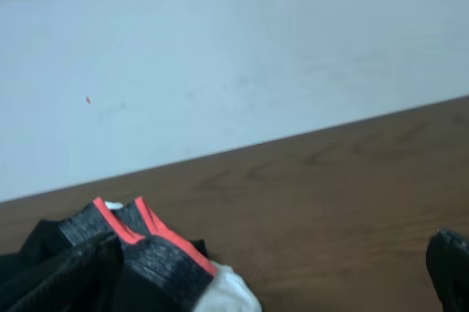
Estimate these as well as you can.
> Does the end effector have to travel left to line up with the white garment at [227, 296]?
Yes.
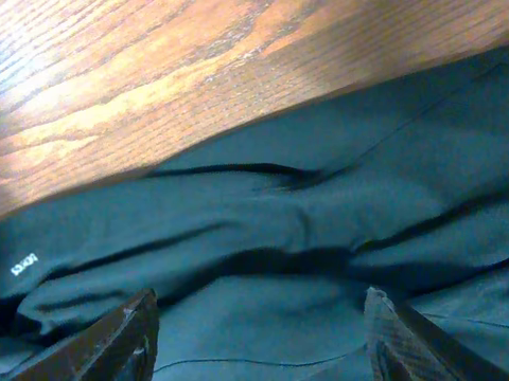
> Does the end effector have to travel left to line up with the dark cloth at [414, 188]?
No.
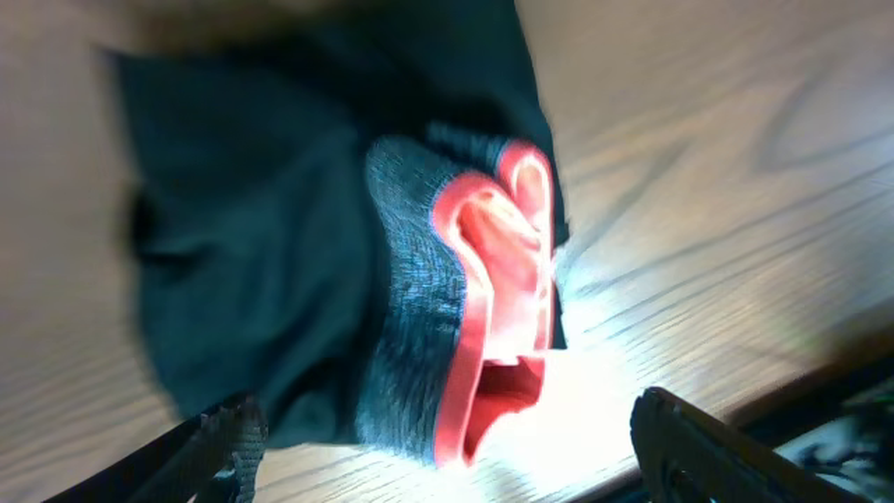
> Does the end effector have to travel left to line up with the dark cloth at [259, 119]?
Yes.
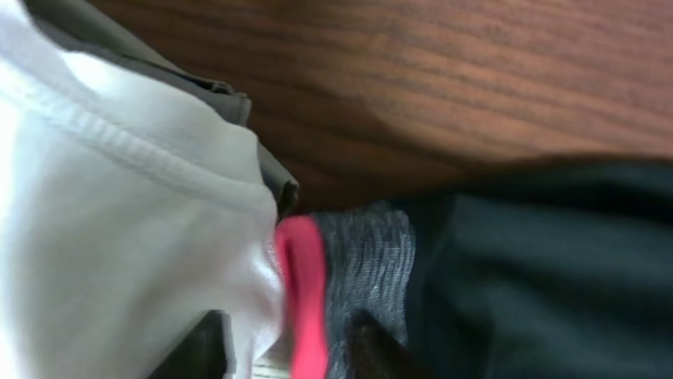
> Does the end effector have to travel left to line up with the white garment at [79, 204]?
Yes.
